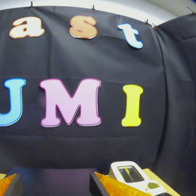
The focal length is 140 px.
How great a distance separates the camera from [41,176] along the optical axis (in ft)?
1.135

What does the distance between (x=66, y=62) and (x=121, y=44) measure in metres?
0.462

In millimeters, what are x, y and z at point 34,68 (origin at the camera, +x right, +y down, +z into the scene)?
(-355, -207, 740)

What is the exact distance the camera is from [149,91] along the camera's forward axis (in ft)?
3.256

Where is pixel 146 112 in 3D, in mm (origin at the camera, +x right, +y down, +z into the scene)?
(351, 100, 957)

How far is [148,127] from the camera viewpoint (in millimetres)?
954

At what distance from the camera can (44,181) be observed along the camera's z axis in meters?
0.320

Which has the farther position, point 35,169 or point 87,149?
point 87,149

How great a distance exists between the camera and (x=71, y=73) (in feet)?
2.642

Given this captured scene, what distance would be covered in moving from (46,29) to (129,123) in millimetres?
902

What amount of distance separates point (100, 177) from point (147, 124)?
91.2 cm

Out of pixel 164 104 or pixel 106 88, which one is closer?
pixel 106 88

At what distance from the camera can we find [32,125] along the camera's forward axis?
0.691 m

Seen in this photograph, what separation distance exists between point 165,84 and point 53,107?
91.7 cm

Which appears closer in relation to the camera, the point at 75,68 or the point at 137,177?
the point at 137,177

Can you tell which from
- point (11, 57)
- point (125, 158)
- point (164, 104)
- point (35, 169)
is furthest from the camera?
point (164, 104)

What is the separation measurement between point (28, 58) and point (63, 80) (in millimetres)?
267

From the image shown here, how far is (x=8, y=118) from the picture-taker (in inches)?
25.48

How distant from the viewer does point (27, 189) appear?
0.843ft

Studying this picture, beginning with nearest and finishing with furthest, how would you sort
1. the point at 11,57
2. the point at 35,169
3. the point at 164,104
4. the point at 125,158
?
1. the point at 35,169
2. the point at 11,57
3. the point at 125,158
4. the point at 164,104

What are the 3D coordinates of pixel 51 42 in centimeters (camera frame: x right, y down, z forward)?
(-26.4, -41.6, 79.0)

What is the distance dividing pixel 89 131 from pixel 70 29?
2.612 ft

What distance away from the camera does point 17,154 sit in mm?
635
